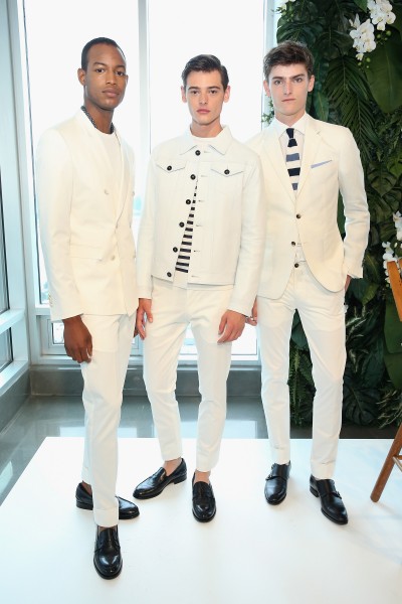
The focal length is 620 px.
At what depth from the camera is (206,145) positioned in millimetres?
2375

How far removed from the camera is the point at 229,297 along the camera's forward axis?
2.44m

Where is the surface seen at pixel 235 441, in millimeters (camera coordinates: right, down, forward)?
(185, 744, 3291)

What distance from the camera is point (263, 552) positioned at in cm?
231

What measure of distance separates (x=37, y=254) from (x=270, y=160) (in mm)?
2319

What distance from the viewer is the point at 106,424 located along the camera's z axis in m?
2.19

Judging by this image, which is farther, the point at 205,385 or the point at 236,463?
the point at 236,463

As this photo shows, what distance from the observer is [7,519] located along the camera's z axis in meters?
2.53

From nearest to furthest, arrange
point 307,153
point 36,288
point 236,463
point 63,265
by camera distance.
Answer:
point 63,265 < point 307,153 < point 236,463 < point 36,288

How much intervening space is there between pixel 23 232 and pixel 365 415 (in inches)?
99.2

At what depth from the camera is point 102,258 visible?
213cm

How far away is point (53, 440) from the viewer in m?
3.30

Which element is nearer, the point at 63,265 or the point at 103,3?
the point at 63,265

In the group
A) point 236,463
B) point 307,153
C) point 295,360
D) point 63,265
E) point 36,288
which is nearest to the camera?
point 63,265

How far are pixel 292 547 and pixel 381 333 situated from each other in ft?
5.44

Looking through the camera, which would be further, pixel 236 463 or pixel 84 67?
pixel 236 463

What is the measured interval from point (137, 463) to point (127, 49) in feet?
8.67

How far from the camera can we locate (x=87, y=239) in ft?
6.91

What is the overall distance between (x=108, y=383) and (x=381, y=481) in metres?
1.29

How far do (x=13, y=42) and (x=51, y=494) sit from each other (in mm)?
2826

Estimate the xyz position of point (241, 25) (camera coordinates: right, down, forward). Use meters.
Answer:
(0.27, -1.81, 4.03)

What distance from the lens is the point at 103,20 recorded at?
4.01 meters

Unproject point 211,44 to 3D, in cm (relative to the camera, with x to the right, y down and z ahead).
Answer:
(7, -170, 407)
